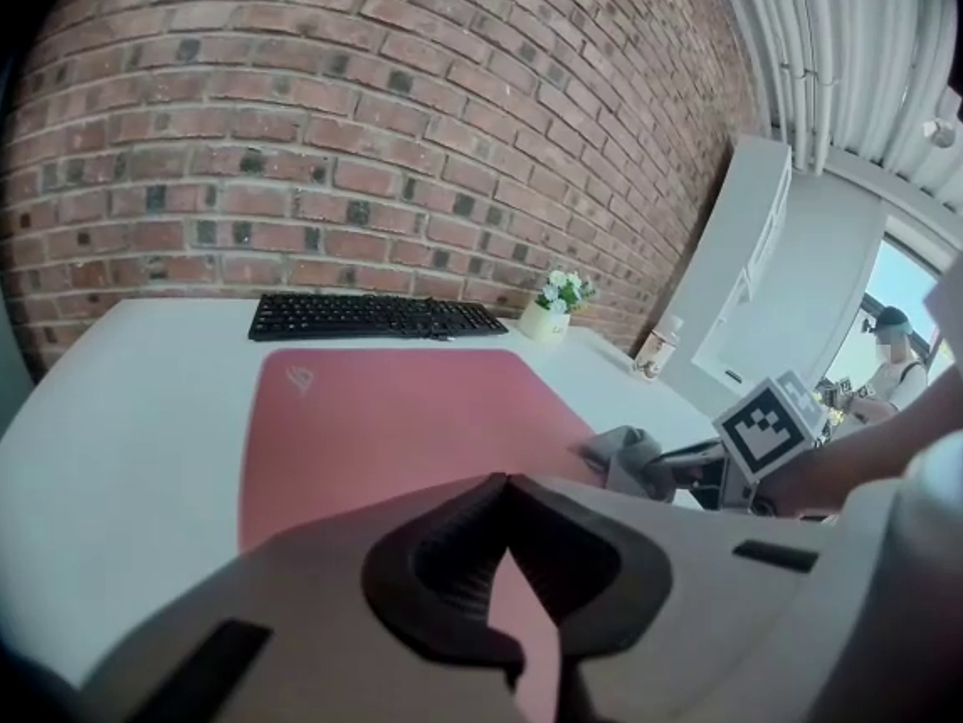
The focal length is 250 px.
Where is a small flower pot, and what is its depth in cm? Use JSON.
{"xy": [545, 327], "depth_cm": 57.6}
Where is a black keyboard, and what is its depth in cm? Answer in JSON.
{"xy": [283, 315], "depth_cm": 29.2}
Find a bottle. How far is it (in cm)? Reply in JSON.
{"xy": [661, 345], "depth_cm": 55.2}
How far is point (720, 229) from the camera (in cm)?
90.6
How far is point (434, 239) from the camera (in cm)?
47.1
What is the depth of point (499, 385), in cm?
37.3
